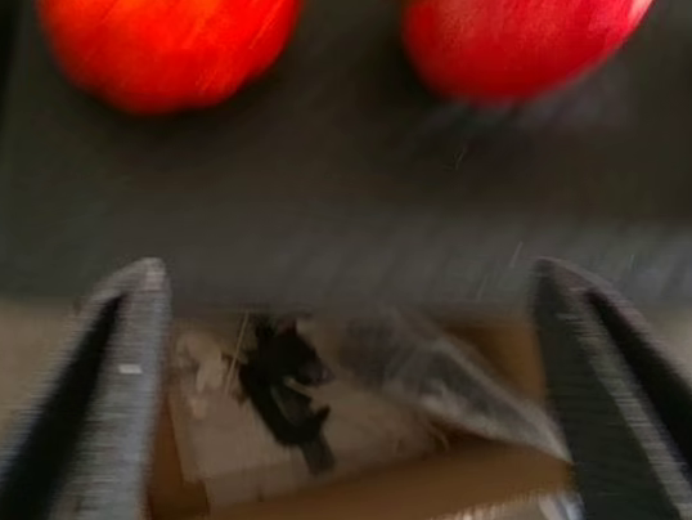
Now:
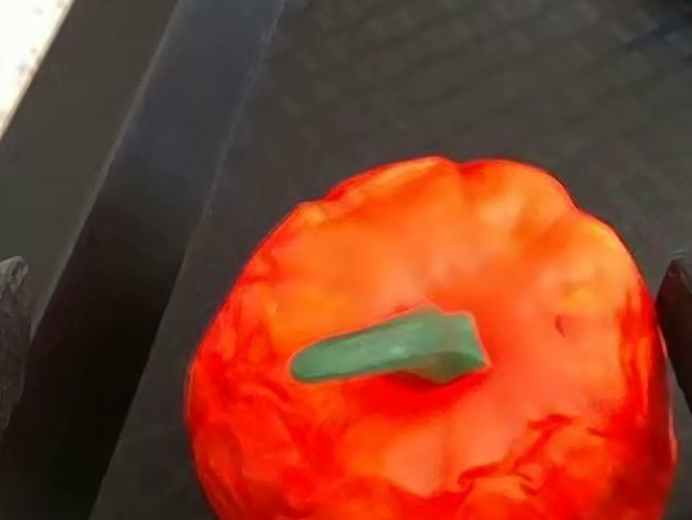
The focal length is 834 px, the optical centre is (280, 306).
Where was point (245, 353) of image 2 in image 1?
out of view
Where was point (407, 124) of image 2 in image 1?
out of view
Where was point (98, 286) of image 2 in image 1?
out of view
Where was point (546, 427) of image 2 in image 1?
out of view
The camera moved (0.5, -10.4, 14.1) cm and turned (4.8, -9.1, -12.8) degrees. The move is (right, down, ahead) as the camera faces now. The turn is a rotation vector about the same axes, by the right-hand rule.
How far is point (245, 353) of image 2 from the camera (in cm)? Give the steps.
In image 1: out of view, so can't triangulate
Depth ≈ 12.8 cm
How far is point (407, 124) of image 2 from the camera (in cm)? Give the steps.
In image 1: out of view, so can't triangulate
Depth ≈ 22.3 cm
